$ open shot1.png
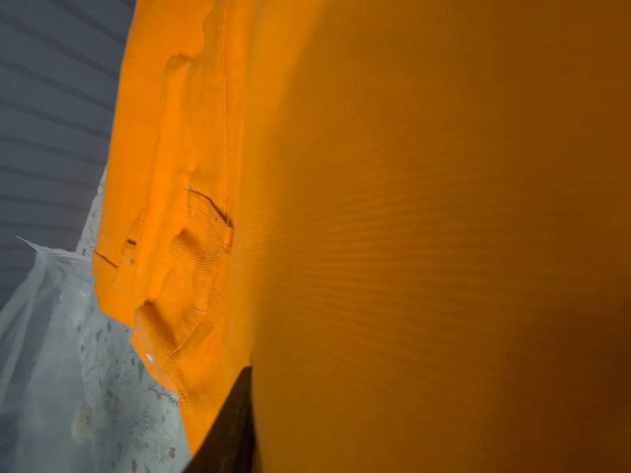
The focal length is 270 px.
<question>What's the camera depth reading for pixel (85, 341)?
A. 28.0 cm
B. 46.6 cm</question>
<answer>B</answer>
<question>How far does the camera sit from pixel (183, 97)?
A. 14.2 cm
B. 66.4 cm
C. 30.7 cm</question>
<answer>A</answer>
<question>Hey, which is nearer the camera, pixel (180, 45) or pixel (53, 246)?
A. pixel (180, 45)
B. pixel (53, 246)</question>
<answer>A</answer>
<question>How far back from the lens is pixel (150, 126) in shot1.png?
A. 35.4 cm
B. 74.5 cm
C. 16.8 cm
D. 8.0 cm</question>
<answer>C</answer>
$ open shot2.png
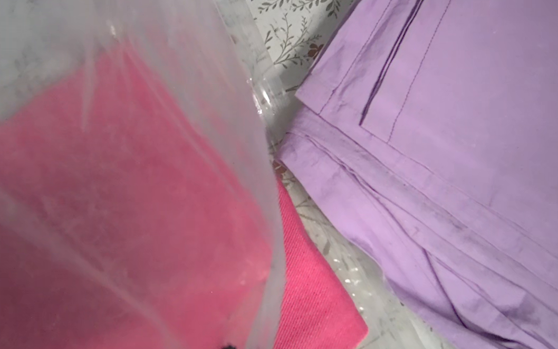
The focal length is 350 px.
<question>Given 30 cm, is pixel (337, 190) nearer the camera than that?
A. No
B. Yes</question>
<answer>B</answer>
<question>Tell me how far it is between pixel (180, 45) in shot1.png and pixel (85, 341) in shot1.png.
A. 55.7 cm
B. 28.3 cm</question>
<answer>A</answer>
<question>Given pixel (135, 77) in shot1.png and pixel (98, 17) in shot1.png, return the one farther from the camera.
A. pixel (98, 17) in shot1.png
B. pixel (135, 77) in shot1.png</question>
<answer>A</answer>
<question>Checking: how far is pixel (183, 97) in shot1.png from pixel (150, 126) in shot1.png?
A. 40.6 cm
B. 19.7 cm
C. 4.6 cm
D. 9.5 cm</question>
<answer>C</answer>
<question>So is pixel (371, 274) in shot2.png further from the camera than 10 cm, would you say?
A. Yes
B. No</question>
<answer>A</answer>
